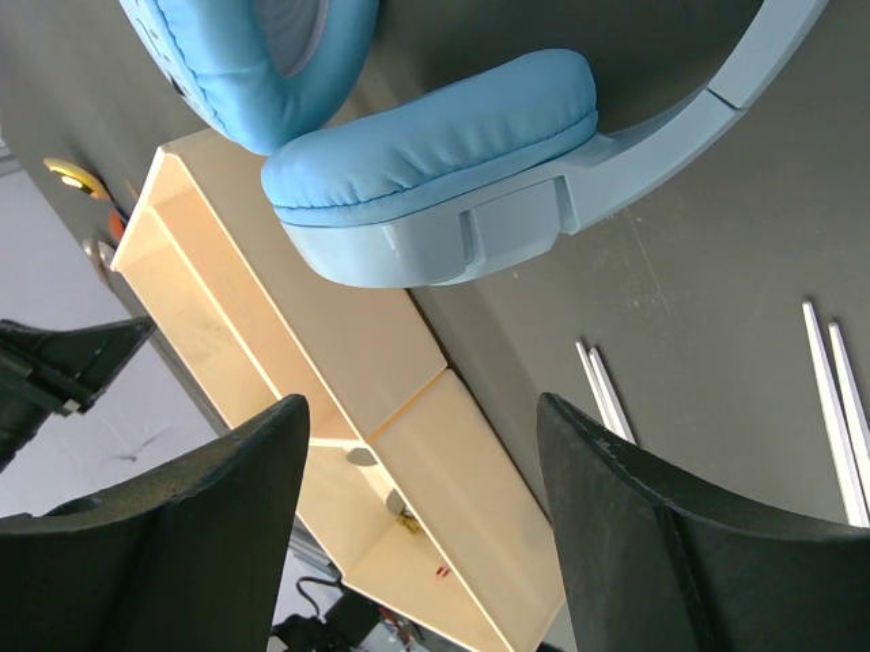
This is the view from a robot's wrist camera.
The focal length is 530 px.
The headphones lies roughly 5.9cm from the fingertips.
